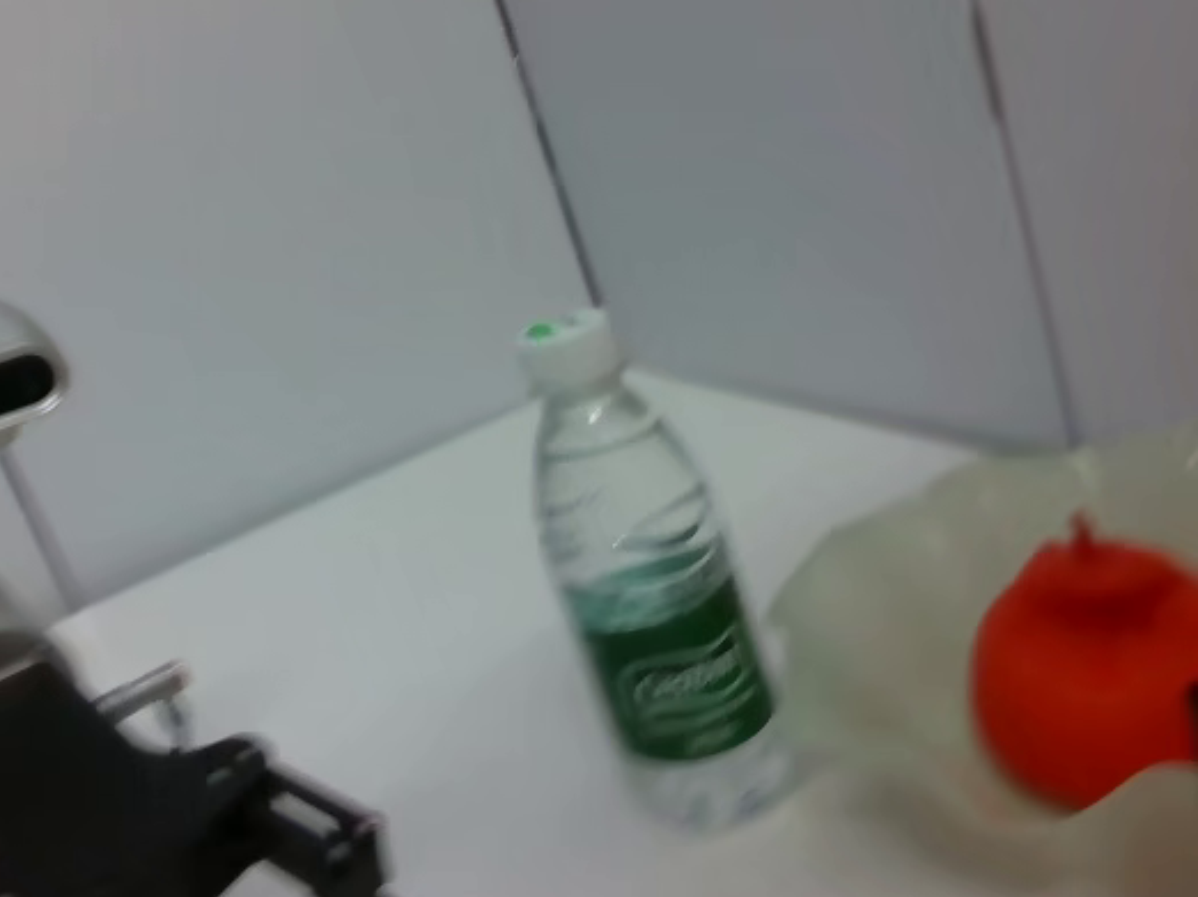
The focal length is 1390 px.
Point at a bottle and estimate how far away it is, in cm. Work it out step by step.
Position in the image: (648, 613)
Endpoints: (545, 322), (745, 818)
Size in the image = √((745 − 545)² + (818 − 322)²) = 535 px
True size ≈ 17.7 cm
Depth = focal length × true size ÷ size in the image = 1390 × 17.7 ÷ 535 = 46.0 cm
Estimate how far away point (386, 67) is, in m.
0.885
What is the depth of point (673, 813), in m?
0.465
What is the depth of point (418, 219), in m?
0.910
